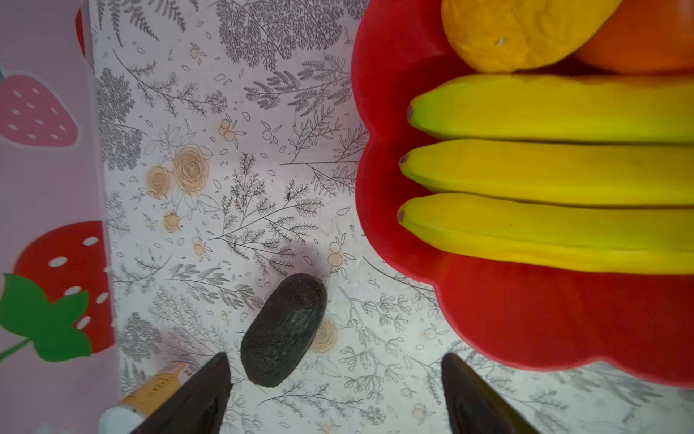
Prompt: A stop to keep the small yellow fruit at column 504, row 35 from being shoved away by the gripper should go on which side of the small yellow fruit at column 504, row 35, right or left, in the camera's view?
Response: Right

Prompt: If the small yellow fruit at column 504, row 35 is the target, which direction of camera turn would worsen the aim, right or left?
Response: Left

